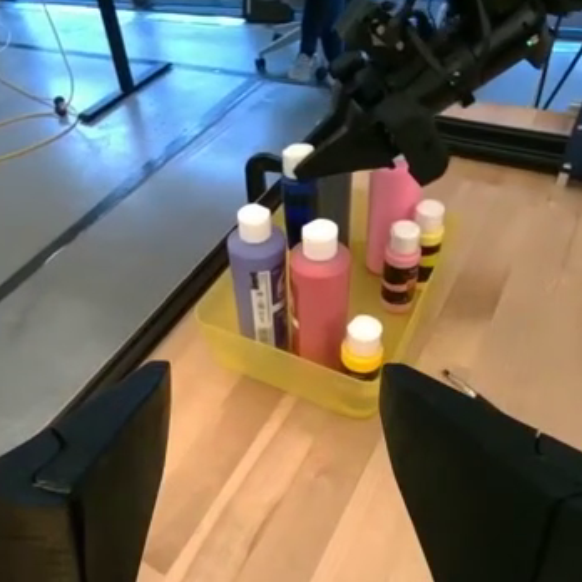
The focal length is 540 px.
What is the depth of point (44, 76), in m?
3.423
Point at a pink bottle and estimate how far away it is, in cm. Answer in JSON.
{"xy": [318, 295], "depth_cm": 43.1}
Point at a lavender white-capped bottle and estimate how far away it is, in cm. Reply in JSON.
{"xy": [256, 283], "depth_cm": 45.9}
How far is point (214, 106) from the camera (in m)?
2.888
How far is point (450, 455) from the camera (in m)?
0.079
